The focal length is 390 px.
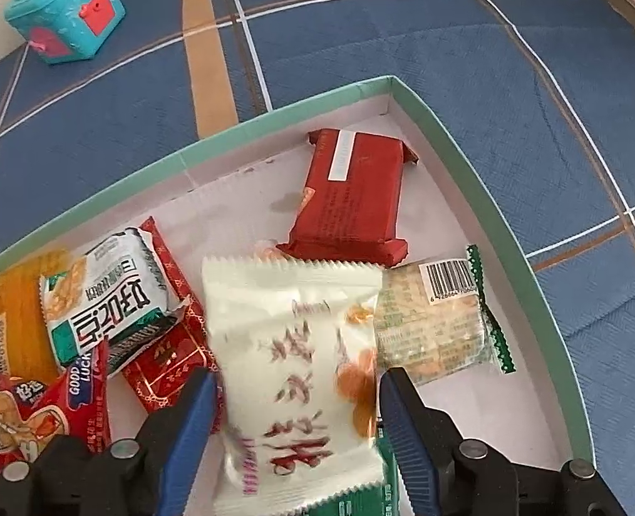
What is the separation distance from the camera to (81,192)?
8.33 inches

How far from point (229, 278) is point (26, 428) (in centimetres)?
11.5

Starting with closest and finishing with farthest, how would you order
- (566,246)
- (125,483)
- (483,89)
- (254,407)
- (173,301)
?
(125,483), (254,407), (173,301), (566,246), (483,89)

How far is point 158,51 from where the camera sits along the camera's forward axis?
0.806ft

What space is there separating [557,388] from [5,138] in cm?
42.0

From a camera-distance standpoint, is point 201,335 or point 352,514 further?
point 201,335

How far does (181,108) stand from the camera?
224 mm

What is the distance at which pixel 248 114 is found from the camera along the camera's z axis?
0.722 feet

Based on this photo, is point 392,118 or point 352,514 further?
point 392,118

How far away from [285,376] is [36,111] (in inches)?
12.15

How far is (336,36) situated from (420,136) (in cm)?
10.5

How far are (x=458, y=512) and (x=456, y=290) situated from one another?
4.24 inches

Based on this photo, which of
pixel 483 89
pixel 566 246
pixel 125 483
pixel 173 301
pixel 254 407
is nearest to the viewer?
pixel 125 483

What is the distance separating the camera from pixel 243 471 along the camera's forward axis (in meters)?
0.099

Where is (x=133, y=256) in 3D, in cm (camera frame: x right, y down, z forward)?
(-8.2, -0.1, 15.7)

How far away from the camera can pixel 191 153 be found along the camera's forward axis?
0.604 feet

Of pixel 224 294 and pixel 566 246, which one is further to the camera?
pixel 566 246

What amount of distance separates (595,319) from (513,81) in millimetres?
160

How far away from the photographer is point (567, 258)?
180 mm

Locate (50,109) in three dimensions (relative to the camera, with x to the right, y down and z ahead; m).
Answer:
(-0.214, -0.124, 0.241)

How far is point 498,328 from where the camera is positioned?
0.512 ft

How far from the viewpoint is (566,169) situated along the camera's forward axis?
0.196 meters

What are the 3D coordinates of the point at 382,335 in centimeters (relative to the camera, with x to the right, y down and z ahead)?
(2.6, 3.1, 15.2)
